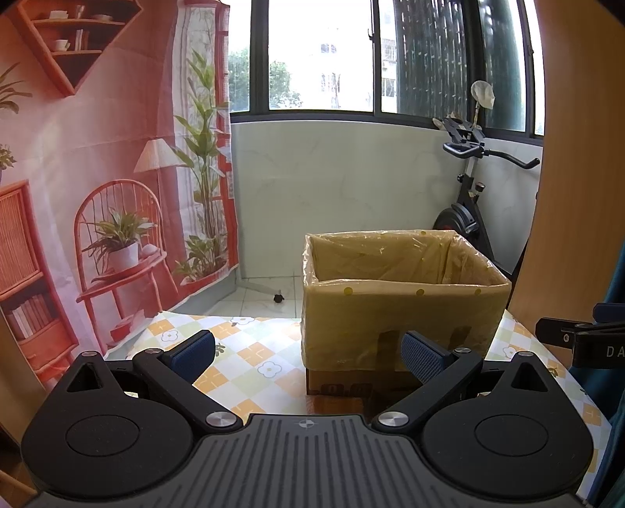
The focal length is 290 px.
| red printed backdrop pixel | (98, 176) |
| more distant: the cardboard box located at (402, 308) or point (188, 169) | point (188, 169) |
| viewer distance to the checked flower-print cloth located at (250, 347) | 0.552 meters |
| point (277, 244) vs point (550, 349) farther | point (277, 244) |
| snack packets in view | N |
